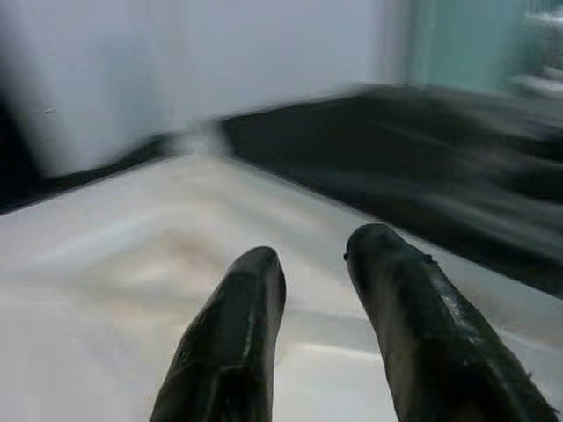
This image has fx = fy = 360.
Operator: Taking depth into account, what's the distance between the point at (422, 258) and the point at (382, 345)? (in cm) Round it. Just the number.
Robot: 2
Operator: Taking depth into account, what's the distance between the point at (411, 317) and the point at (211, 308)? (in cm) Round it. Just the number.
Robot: 4
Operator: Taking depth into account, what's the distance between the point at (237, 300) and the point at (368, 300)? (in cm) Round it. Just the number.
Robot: 3
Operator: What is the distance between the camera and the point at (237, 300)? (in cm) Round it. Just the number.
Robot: 7
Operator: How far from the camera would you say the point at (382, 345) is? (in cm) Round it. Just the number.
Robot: 8
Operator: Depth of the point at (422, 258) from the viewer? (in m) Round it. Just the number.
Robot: 0.08
